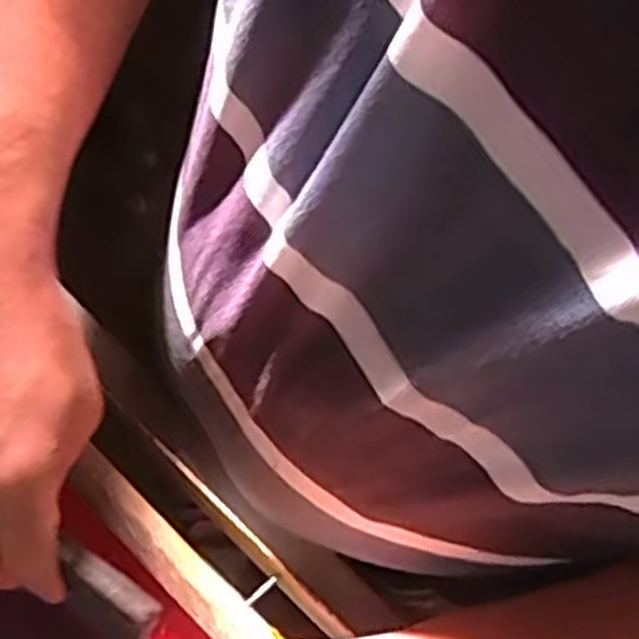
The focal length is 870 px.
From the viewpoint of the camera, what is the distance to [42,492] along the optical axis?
0.34 metres

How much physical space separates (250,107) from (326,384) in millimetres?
114

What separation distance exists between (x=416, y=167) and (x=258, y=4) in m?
0.08

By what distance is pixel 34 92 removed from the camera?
369mm

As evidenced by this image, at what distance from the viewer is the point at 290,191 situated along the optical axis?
0.35 m

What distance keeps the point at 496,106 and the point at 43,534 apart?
0.24 metres

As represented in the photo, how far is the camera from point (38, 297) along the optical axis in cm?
35.8

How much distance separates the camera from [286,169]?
1.127ft

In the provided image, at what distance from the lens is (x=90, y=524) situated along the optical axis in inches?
17.58

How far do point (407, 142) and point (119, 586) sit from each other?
221 mm

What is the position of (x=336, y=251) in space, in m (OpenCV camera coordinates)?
(0.005, -0.023, 0.333)

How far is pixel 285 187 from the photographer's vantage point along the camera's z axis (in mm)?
348

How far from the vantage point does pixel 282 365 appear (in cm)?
38.0

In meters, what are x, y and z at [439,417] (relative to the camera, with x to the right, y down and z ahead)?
(0.045, 0.039, 0.350)

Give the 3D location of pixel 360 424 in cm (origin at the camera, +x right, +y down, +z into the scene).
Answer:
(1.6, 4.5, 37.3)

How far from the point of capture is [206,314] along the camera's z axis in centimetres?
40.8
